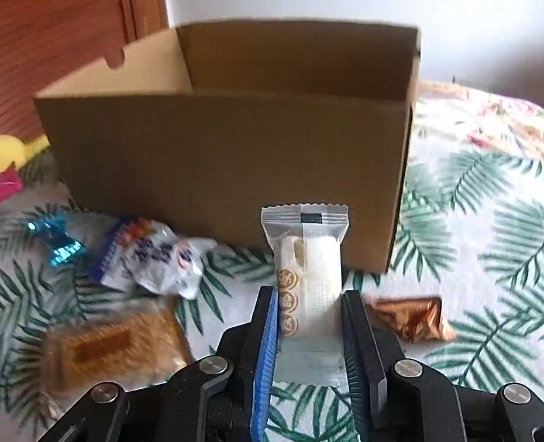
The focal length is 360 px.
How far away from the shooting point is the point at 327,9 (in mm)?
1727

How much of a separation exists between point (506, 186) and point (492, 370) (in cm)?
19.9

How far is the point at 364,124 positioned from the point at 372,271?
109 millimetres

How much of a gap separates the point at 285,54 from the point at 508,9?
1.78 metres

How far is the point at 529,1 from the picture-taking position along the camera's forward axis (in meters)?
1.25

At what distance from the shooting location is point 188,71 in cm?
44.3

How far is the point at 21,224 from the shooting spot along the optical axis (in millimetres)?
319

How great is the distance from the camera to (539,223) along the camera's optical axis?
0.821 ft

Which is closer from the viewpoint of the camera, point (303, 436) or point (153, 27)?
point (303, 436)

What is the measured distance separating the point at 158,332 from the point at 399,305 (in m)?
0.14

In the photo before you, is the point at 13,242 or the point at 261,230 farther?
the point at 13,242

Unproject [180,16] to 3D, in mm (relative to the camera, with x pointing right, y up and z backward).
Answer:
(-626, 1312, -2024)

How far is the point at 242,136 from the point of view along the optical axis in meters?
0.20

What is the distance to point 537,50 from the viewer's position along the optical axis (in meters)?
1.40

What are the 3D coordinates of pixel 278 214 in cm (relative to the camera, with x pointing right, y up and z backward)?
(0.3, 0.2, -13.7)

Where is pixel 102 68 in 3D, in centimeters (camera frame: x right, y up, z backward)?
(-17.8, 15.3, -31.9)

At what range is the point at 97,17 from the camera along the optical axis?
0.96 metres

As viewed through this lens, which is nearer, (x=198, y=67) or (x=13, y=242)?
(x=13, y=242)

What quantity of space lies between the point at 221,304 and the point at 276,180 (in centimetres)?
8.8

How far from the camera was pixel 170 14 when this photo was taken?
202.9 cm

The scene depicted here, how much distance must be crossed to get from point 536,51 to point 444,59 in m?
0.55

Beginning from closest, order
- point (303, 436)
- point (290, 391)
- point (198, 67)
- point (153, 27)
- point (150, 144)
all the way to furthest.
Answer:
1. point (303, 436)
2. point (290, 391)
3. point (150, 144)
4. point (198, 67)
5. point (153, 27)

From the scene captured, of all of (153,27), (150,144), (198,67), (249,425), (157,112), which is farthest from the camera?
(153,27)
